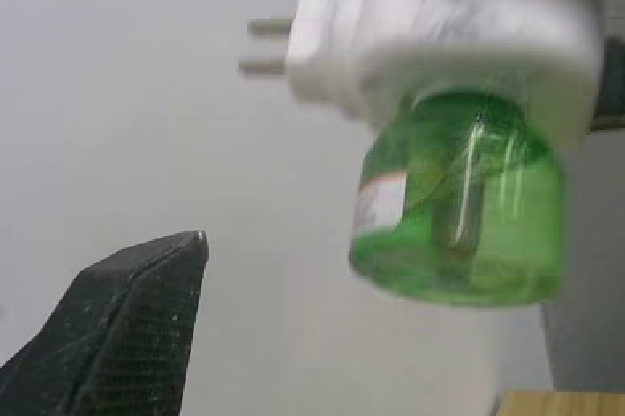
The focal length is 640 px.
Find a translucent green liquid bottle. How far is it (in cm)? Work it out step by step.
Pixel: (460, 214)
Opposite edges: (451, 303), (473, 94)
Apparent size = √((473 - 451)² + (303 - 94)²) = 210 px
True size ≈ 3.7 cm
Depth = focal length × true size / apparent size = 640 × 3.7 / 210 = 11.3 cm
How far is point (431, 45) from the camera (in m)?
0.104
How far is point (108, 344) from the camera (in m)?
0.067
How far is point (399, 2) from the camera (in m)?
0.106
